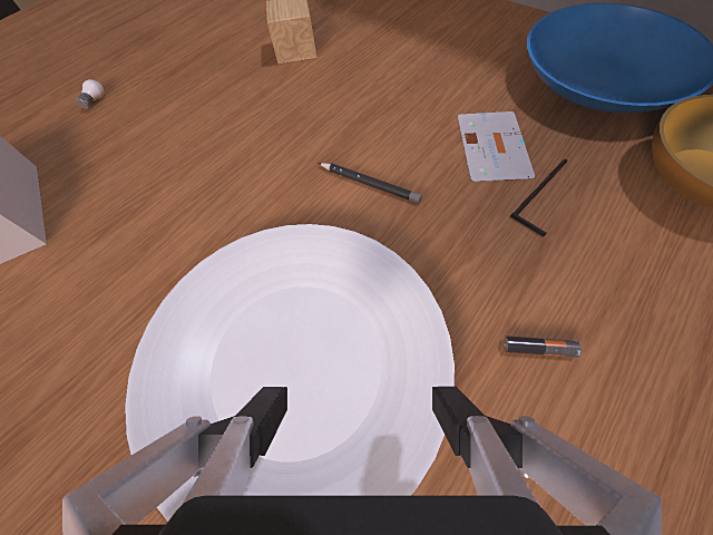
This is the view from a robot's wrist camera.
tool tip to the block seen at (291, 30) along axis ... 23 cm.
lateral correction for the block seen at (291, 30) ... Left.
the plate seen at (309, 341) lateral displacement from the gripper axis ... Left by 3 cm.
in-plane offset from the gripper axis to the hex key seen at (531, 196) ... Right by 14 cm and up by 11 cm.
